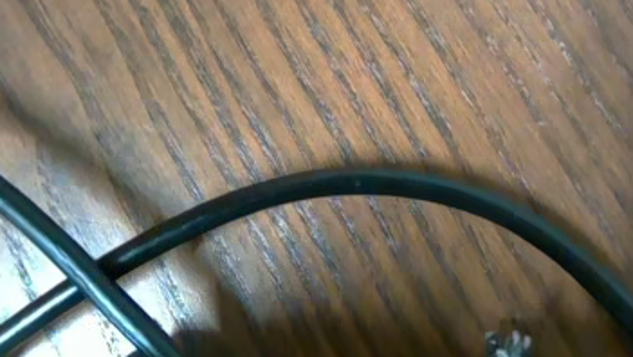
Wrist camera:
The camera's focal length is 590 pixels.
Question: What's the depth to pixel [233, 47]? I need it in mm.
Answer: Pixel [233, 47] sits about 105 mm away.

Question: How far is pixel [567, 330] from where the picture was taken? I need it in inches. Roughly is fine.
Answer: 4 in from the camera.

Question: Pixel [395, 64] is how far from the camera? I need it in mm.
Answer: Roughly 103 mm.

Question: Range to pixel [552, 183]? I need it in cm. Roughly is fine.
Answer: Approximately 10 cm.

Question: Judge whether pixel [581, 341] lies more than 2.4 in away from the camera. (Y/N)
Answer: Y

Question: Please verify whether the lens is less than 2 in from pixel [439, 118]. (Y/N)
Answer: N

